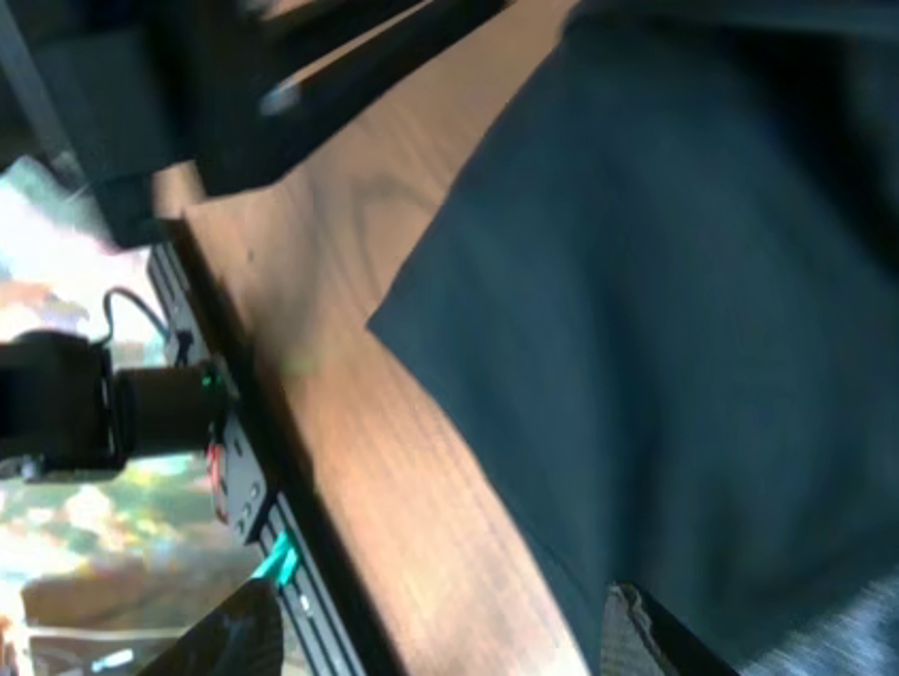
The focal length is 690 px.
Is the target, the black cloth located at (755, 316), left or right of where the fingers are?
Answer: Right for the black cloth located at (755, 316).
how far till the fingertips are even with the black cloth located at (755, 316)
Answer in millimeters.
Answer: 127mm or so.
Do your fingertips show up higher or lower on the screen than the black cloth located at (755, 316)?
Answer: In the picture, the fingertips appear lower than the black cloth located at (755, 316).
